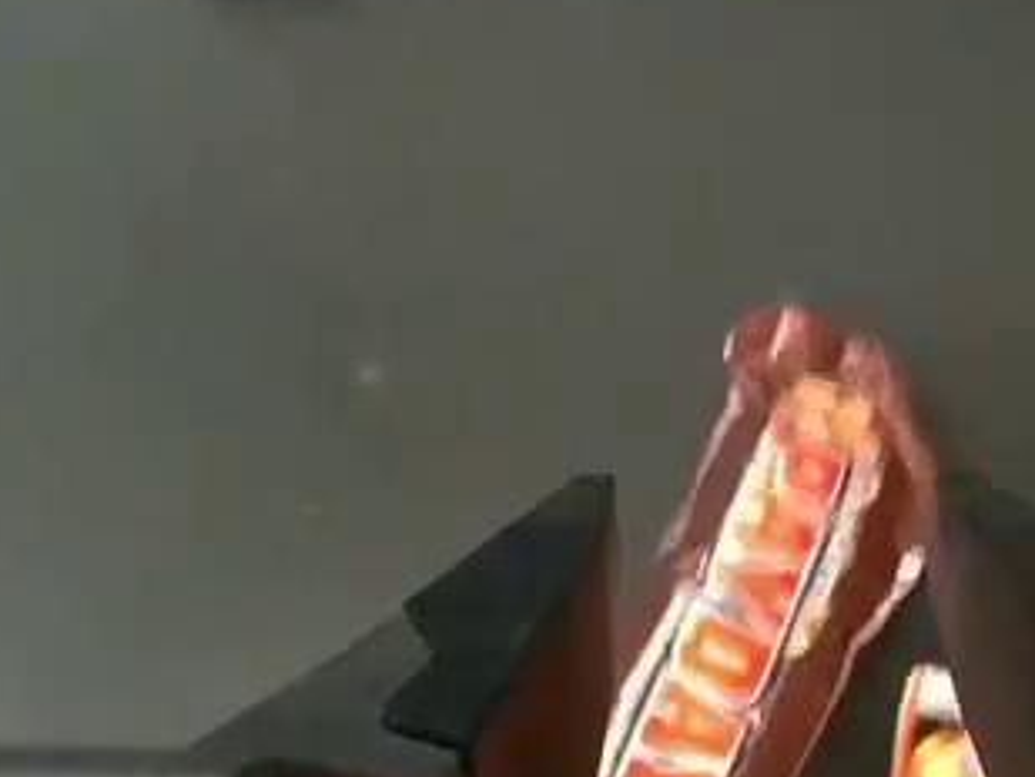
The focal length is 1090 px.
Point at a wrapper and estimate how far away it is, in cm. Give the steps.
Pixel: (785, 571)
Endpoints: (644, 612), (841, 678)
Apparent size = √((841 − 644)² + (678 − 612)²) = 208 px
True size ≈ 3.1 cm
Distance from the camera = focal length × true size ÷ apparent size = 1090 × 3.1 ÷ 208 = 16.2 cm
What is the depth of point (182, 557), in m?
0.186
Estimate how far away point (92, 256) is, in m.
0.207
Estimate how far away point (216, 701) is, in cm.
17.8
